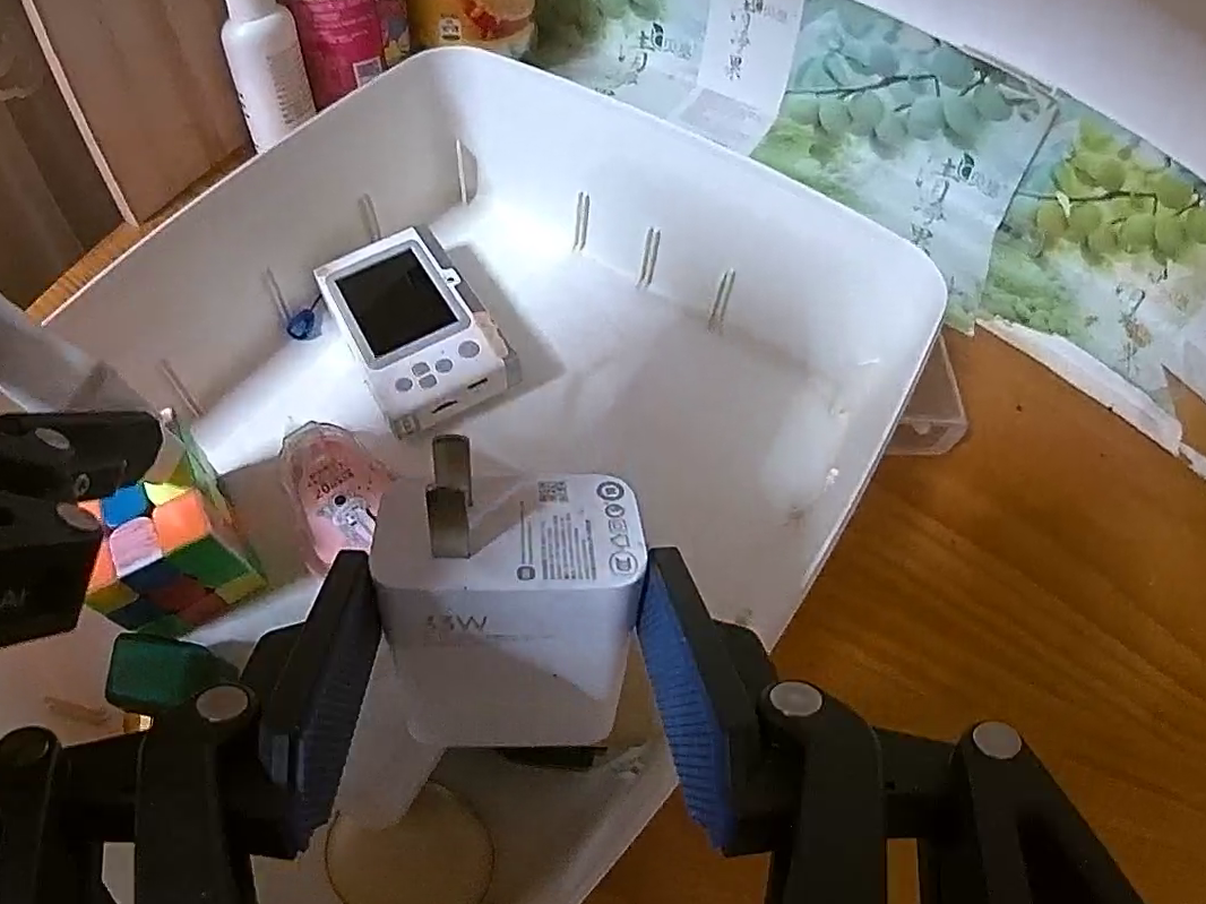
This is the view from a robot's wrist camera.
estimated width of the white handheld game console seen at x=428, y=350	0.05 m
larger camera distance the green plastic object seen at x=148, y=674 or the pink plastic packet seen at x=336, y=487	The pink plastic packet
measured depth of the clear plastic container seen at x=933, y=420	0.24 m
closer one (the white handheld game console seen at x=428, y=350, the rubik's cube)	The rubik's cube
